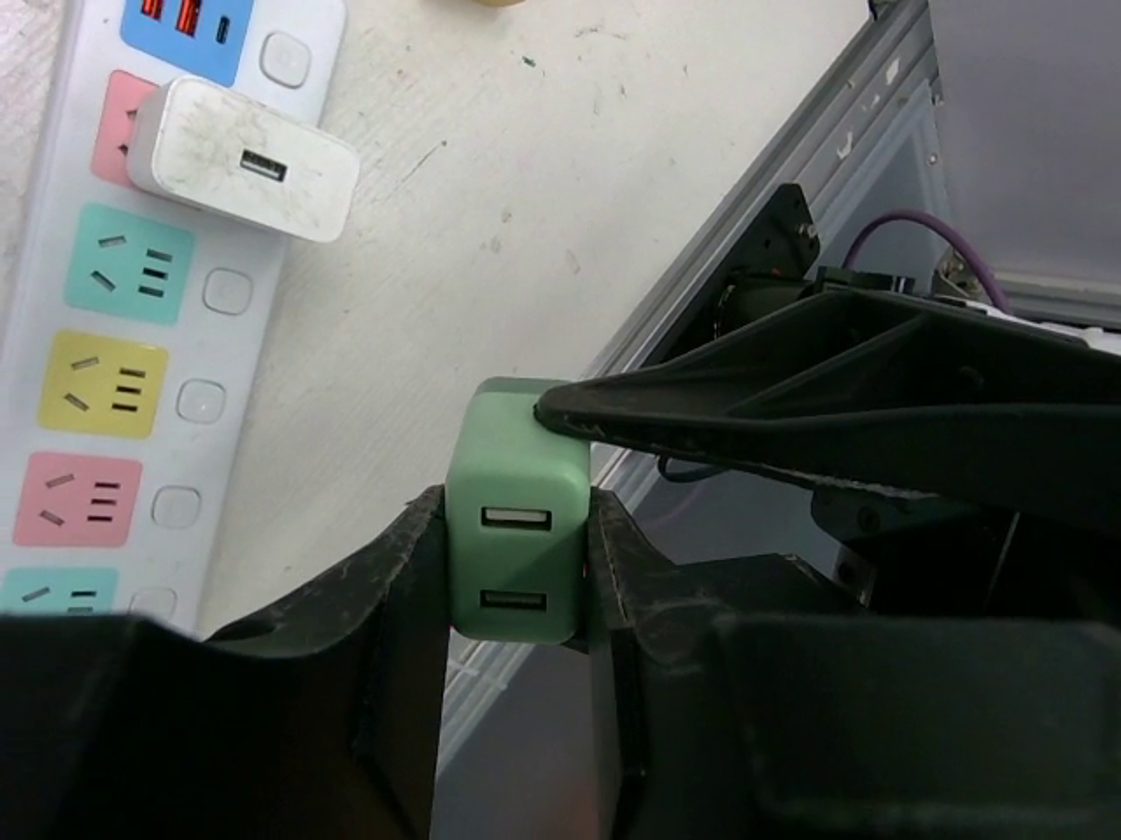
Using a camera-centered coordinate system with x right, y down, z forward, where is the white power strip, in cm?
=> (-13.8, -4.5, 23.2)
